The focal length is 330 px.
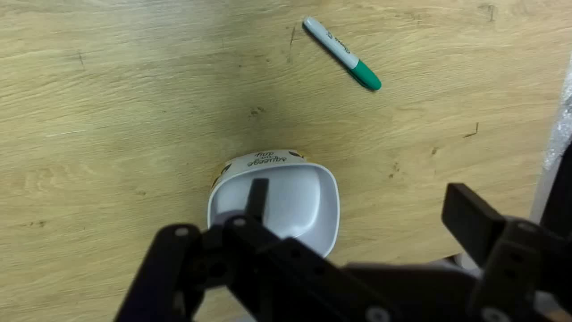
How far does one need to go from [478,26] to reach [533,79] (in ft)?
0.498

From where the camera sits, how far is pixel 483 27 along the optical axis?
46.9cm

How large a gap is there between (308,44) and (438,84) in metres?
0.214

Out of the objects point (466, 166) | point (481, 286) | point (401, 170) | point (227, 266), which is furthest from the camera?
point (466, 166)

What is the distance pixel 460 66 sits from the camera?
19.03 inches

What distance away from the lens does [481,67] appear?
1.622 ft

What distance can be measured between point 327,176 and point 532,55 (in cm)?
38.4

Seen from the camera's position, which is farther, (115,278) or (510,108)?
(510,108)

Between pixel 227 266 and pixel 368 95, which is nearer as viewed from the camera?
pixel 227 266

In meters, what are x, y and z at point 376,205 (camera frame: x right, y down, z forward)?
(0.146, 0.072, 0.544)

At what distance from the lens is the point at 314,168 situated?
0.461m

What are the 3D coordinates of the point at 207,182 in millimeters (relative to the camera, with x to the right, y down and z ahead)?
(-109, 28, 446)

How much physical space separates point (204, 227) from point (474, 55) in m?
0.468

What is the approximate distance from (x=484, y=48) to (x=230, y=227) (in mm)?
518

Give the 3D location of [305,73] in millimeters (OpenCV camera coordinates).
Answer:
(23, -115, 422)

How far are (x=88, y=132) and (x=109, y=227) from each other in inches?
5.20

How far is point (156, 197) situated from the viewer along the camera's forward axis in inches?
17.09

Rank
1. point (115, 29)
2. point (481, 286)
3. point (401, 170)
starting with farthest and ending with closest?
point (401, 170) → point (115, 29) → point (481, 286)

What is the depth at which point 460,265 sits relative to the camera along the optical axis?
65.5 cm

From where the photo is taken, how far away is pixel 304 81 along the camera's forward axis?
1.399 ft

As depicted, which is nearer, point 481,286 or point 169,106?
point 481,286

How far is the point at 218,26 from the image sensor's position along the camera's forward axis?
14.71 inches

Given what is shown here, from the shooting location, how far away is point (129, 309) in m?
0.077
